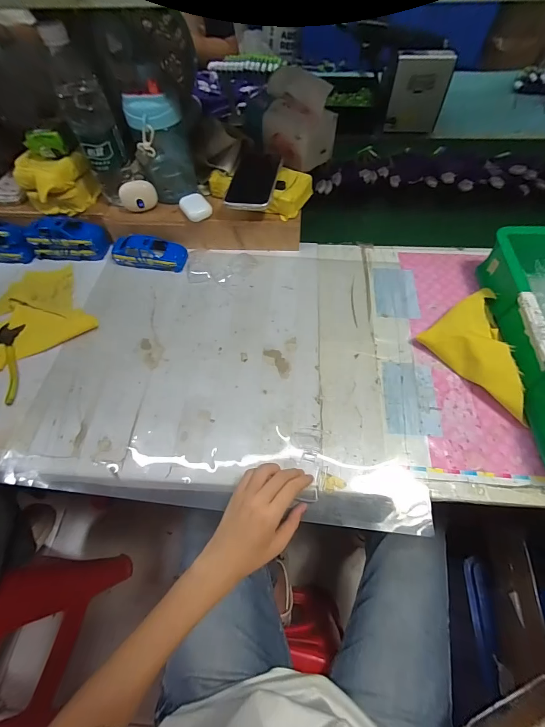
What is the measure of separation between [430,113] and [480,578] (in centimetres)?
106.1

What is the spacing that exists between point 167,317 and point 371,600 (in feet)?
1.844

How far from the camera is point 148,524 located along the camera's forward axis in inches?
42.55

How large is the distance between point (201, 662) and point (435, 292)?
649 mm

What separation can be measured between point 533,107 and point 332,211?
0.763 metres

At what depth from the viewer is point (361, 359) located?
473 millimetres

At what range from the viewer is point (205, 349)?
0.489 m

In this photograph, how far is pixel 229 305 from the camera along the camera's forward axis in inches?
20.94

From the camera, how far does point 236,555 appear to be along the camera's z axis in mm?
317

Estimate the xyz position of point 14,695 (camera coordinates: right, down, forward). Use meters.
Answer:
(-0.695, 0.895, 0.861)

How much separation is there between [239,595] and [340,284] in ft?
1.715

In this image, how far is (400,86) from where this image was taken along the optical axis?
28.57 inches

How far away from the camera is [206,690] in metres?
0.424

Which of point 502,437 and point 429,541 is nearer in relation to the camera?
point 502,437

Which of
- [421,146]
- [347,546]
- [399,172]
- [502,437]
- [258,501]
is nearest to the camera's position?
[258,501]

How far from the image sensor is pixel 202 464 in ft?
1.319

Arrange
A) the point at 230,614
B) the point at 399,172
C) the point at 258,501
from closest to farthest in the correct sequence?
the point at 258,501
the point at 230,614
the point at 399,172

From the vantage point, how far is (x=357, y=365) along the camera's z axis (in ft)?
1.539

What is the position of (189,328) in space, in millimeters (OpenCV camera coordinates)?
(-132, -56, 507)

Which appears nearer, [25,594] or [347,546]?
[25,594]

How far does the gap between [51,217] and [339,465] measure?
2.086 ft

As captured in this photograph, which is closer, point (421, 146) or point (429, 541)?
point (429, 541)

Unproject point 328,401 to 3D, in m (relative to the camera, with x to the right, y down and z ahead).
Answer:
(0.078, 0.052, 0.441)
